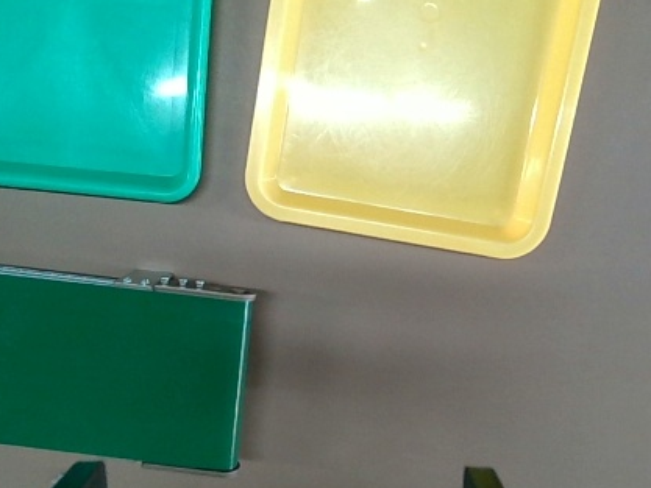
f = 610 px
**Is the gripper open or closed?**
The gripper is open, with its two fingers set well apart.

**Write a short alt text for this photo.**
Two plastic trays, one green and one yellow, and a dark green conveyor belt on a plain brownish-grey surface, seen from above.

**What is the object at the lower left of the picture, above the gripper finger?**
It is the end of a conveyor with a flat belt and metal side rails.

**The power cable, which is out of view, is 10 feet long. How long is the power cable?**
10 feet

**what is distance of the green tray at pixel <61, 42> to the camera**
53.6 centimeters

